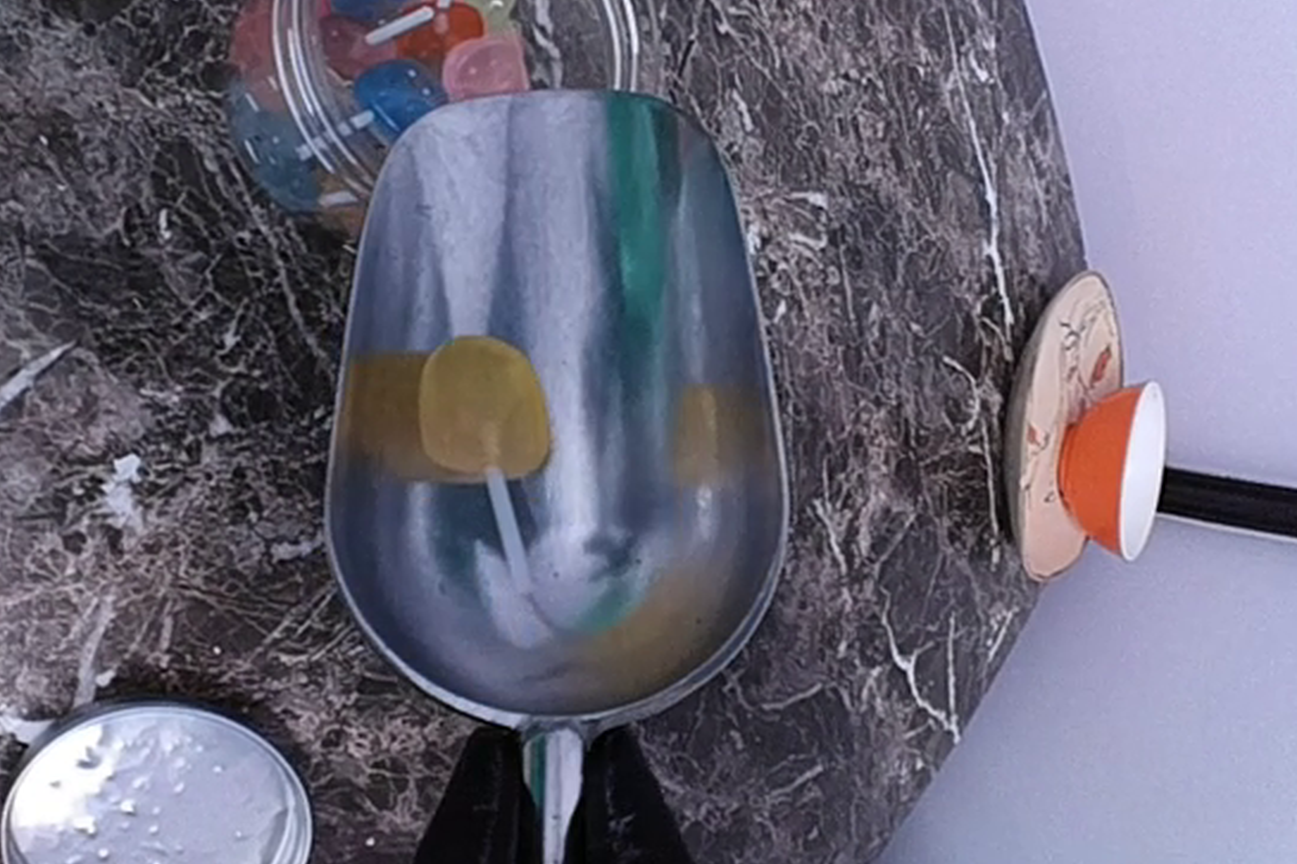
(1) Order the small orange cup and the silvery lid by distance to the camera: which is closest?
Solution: The silvery lid.
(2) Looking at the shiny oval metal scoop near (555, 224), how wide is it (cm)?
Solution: Roughly 5.6 cm.
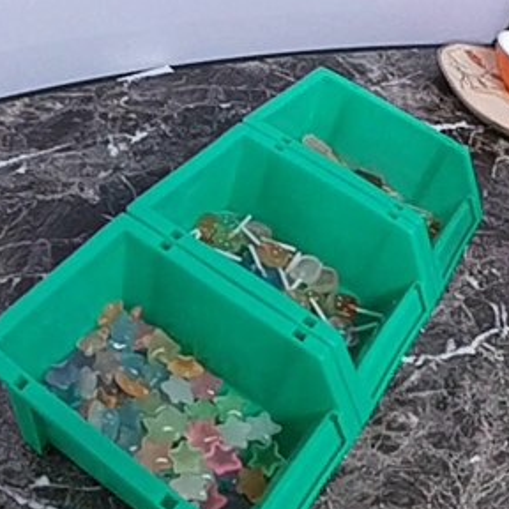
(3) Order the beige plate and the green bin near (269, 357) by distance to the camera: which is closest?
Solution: The green bin.
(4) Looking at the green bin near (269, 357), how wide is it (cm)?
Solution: Roughly 12.6 cm.
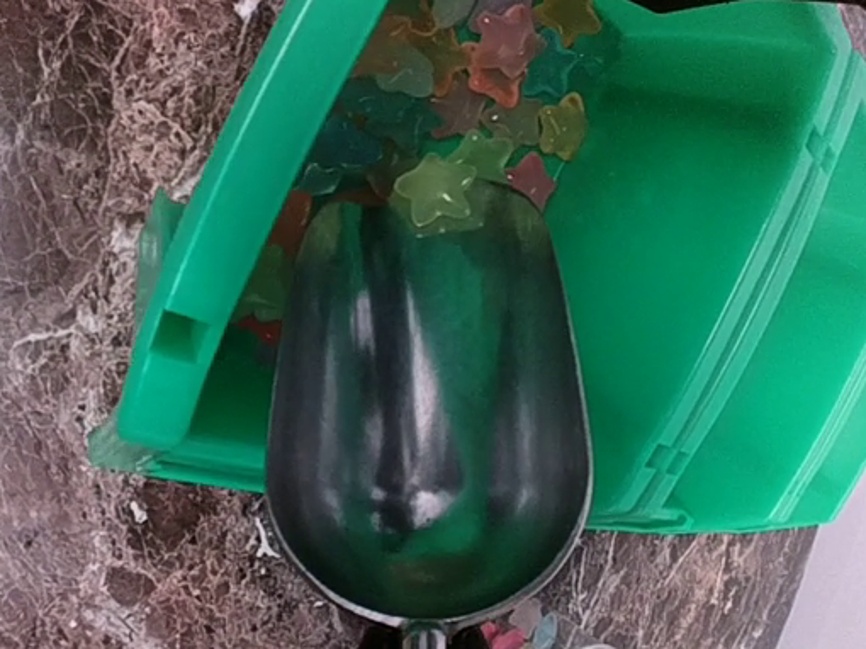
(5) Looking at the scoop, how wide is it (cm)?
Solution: Roughly 5.4 cm.
